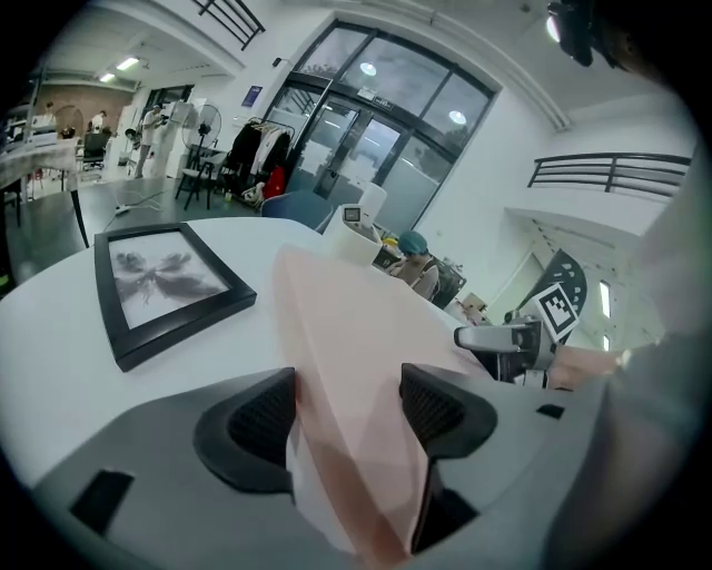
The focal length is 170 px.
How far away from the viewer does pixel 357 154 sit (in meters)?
2.47

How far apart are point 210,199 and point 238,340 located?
323.0 centimetres

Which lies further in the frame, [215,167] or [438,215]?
[438,215]

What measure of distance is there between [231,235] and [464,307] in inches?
148.93

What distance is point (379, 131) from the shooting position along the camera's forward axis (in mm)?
2261

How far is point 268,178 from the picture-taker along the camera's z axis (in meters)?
2.37

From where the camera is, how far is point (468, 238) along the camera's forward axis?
2573 millimetres

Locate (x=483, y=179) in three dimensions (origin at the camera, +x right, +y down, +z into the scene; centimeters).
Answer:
(225.2, -177.9, 212.4)

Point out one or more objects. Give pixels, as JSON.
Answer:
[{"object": "folder", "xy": [357, 333]}]

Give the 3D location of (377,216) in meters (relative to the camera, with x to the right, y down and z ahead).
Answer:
(0.502, -1.251, 2.926)

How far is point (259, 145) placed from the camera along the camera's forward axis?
85.17 inches

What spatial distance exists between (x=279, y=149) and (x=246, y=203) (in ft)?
3.56

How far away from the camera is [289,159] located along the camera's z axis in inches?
100.50

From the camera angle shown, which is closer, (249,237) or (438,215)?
(249,237)

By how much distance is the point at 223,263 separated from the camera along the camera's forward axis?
15.2cm

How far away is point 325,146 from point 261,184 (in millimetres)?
1286

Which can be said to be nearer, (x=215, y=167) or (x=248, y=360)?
(x=248, y=360)

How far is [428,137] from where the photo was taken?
2159mm
